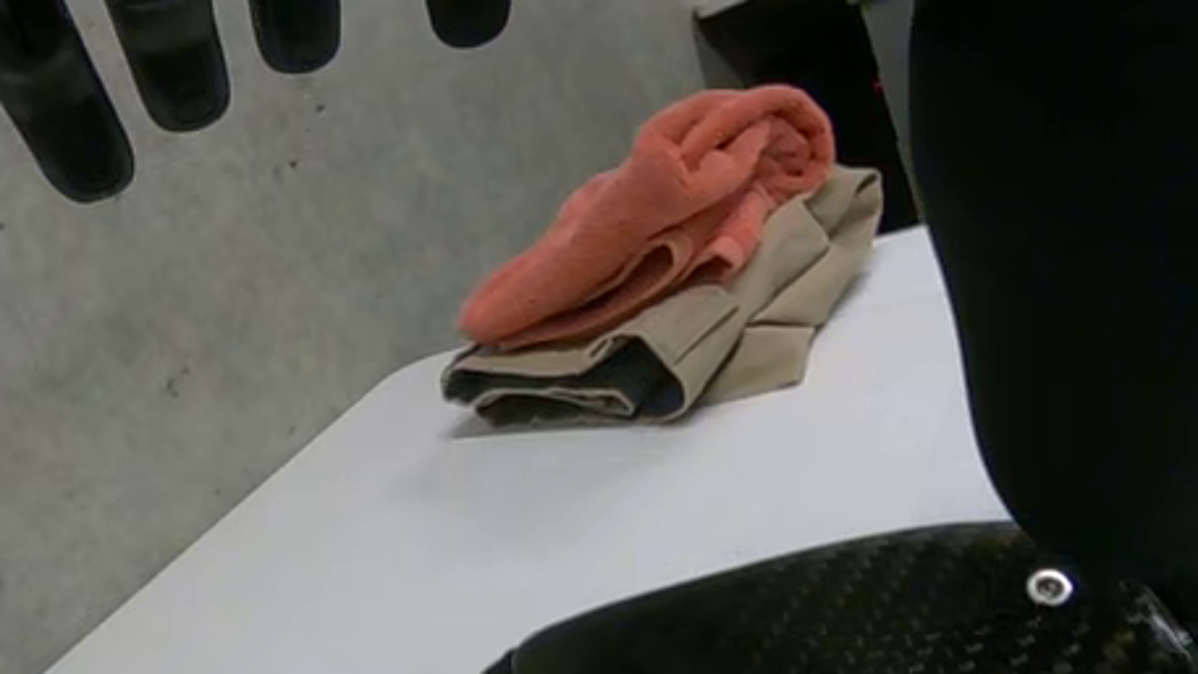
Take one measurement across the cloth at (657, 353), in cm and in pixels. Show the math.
Real size ≈ 24.6 cm
Edges: (515, 424), (868, 250)
Size in the image = √((868 − 515)² + (424 − 250)²) = 394 px
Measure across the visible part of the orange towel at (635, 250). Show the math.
Real size ≈ 21.4 cm
Edges: (541, 342), (802, 91)
Size in the image = √((802 − 541)² + (342 − 91)²) = 362 px
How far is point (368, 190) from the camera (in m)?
0.992
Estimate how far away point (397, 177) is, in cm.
103.0
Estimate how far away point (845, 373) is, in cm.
54.2
